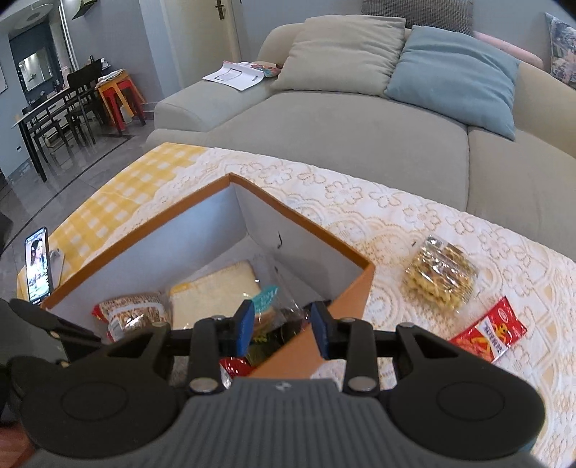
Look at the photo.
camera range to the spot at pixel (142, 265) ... 29.2 centimeters
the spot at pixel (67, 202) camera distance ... 145.6 centimeters
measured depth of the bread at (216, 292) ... 29.0 centimeters
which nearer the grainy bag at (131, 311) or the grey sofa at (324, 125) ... the grainy bag
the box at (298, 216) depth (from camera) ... 25.0 centimeters
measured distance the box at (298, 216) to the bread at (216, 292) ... 12.5 centimeters
